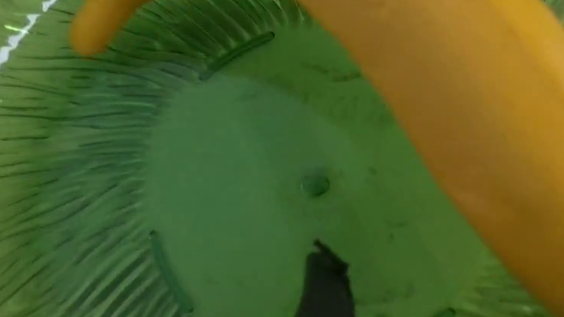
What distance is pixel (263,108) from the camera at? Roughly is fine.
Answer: 22 cm
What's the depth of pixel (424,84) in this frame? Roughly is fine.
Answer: 10 cm
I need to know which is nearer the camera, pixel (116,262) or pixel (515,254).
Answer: pixel (515,254)
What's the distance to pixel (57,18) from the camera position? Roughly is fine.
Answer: 21 cm
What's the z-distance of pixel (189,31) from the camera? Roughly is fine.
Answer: 22 cm
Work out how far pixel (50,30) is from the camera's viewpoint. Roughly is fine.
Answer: 21 cm
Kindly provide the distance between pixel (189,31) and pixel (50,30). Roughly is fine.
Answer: 4 cm
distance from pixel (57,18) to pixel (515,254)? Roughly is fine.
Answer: 16 cm
